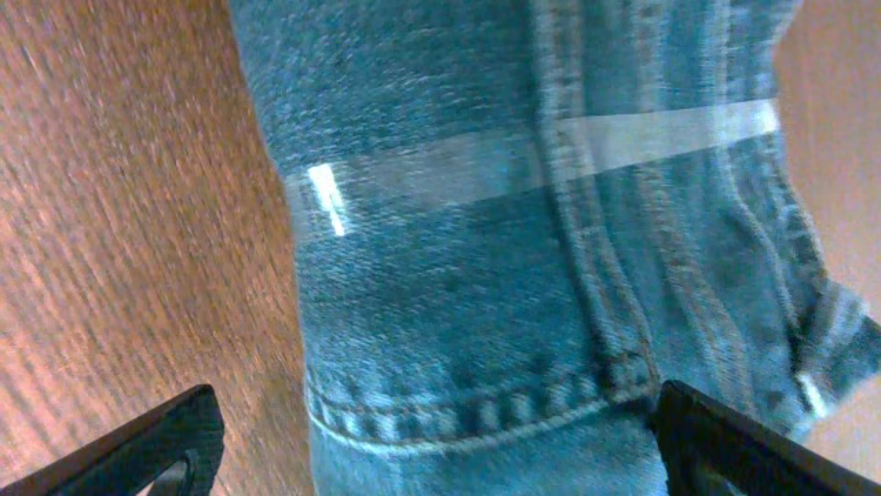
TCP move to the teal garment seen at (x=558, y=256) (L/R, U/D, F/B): Right by 2 cm, up by 3 cm, forward by 1 cm.
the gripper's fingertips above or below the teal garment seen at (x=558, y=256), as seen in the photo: Below.
